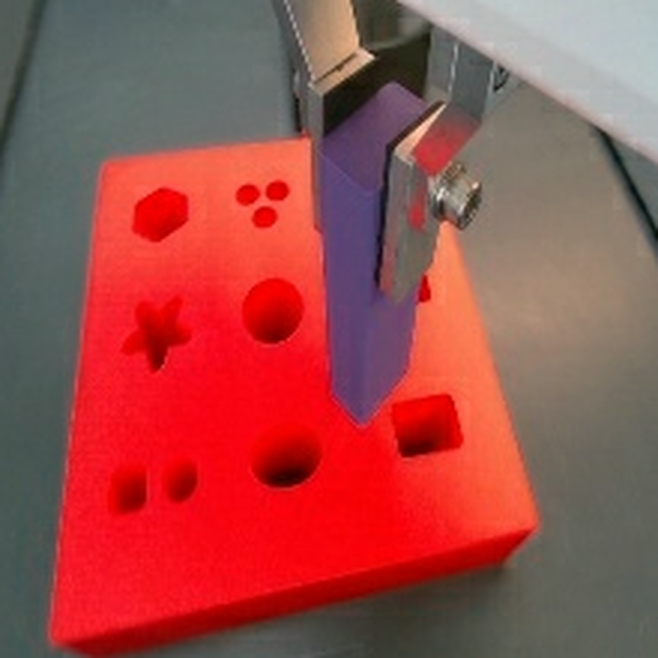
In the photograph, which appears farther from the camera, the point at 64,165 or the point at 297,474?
the point at 64,165

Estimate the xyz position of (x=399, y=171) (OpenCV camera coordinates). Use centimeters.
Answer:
(1.7, -2.8, 11.1)

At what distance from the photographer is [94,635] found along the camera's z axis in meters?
0.203

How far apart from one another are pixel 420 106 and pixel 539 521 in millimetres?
224

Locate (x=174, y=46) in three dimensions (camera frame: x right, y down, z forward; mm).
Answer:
(-153, -211, 469)

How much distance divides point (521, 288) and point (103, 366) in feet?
0.948

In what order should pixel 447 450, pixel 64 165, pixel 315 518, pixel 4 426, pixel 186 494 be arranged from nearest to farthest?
1. pixel 315 518
2. pixel 186 494
3. pixel 447 450
4. pixel 4 426
5. pixel 64 165

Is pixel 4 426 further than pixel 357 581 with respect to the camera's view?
Yes

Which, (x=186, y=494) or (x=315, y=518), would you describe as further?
(x=186, y=494)

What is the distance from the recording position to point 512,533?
228 mm

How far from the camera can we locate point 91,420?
0.243m

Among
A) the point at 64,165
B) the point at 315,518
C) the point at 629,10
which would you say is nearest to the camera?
the point at 629,10

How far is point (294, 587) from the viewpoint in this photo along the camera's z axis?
0.214 meters

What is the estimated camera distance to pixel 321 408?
25.1cm

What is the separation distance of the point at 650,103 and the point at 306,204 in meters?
0.260

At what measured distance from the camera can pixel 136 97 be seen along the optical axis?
0.433 meters

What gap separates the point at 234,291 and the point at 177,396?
5.8 centimetres

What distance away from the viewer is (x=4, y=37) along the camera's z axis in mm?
460

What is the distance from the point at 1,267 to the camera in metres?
0.345

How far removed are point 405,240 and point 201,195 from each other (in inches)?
8.74

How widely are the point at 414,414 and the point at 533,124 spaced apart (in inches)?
11.40

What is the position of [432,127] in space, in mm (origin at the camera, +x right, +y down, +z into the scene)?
(25, -36, 111)

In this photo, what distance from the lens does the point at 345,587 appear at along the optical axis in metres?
0.233
